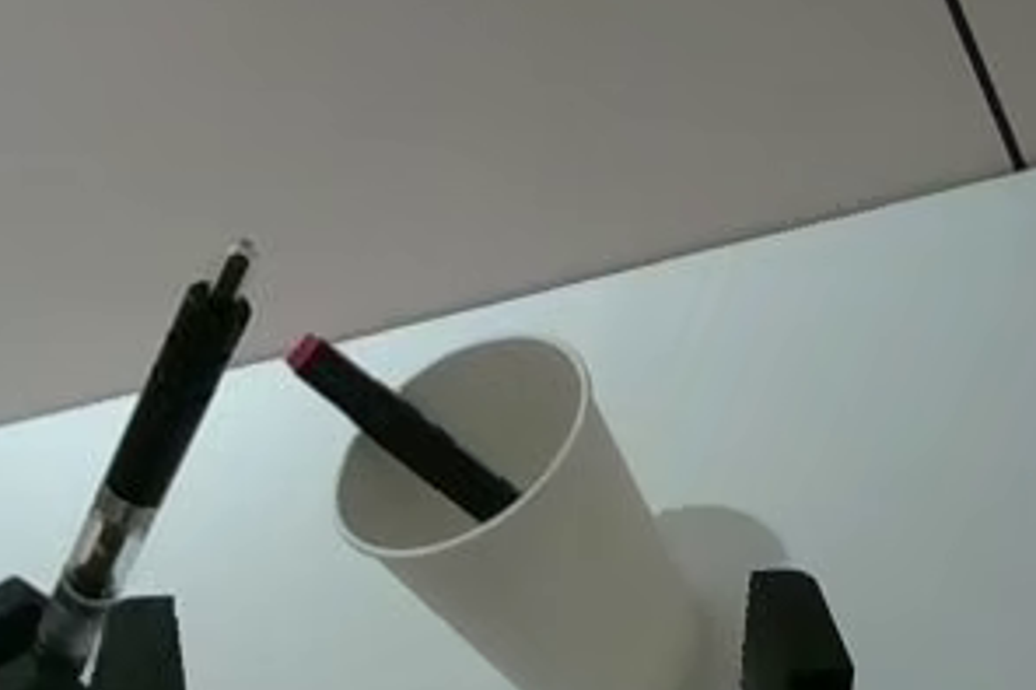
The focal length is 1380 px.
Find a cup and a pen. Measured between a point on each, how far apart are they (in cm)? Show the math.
Cup: pixel (565, 590), depth ≈ 40.0 cm
Pen: pixel (372, 404), depth ≈ 43.7 cm
Difference across the image ≈ 7.5 cm
Depth difference = 43.7 - 40.0 = 3.7 cm
Total distance = sqrt(difference across the image^2 + depth difference^2) = sqrt(7.5^2 + 3.7^2) = 8.4 cm
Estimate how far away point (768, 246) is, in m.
0.604
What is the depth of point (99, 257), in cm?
73.8
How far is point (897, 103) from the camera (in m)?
0.548
